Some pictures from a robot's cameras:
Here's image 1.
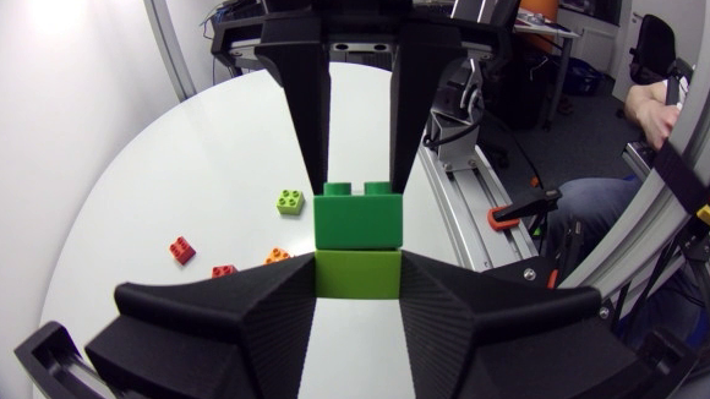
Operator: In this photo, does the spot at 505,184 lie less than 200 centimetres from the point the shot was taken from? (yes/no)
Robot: Yes
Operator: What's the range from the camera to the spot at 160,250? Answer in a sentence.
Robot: Looking through the camera, the spot at 160,250 is about 37.7 centimetres away.
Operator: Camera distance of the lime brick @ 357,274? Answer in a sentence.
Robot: Seen from the camera, the lime brick @ 357,274 lies at a depth of 9.8 centimetres.
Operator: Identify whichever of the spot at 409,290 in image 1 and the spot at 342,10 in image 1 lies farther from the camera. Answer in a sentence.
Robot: From the camera's viewpoint, the farther of the spot at 409,290 in image 1 and the spot at 342,10 in image 1 is the spot at 342,10 in image 1.
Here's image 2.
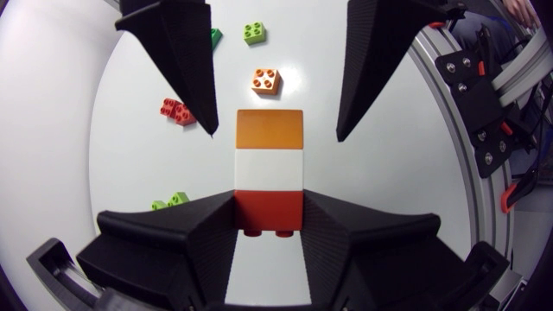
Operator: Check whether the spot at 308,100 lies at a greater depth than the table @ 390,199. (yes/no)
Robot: Yes
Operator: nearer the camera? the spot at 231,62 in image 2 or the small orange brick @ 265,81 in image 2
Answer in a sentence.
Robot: Between the spot at 231,62 in image 2 and the small orange brick @ 265,81 in image 2, the one that comes first in depth is the small orange brick @ 265,81 in image 2.
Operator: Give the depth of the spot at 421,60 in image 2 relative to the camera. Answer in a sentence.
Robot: The spot at 421,60 in image 2 is at a depth of 18.7 centimetres.
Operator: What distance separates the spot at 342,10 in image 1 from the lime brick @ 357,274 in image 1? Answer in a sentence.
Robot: The distance of the spot at 342,10 in image 1 from the lime brick @ 357,274 in image 1 is about 11.5 centimetres.
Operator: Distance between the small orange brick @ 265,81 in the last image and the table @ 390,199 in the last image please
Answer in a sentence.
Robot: The table @ 390,199 in the last image lies at a distance from the small orange brick @ 265,81 in the last image of about 21.5 centimetres.
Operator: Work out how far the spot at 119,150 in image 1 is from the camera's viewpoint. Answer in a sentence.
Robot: The distance between the lens and the spot at 119,150 in image 1 is 68.8 centimetres.
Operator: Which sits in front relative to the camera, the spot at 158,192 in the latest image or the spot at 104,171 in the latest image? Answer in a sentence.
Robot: Checking the spot at 158,192 in the latest image against the spot at 104,171 in the latest image, the one with less depth is the spot at 158,192 in the latest image.
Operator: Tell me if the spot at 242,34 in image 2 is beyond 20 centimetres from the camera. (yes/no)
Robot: Yes
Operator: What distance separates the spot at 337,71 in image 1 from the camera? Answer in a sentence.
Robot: The estimated depth of the spot at 337,71 in image 1 from the camera is 72.7 centimetres.
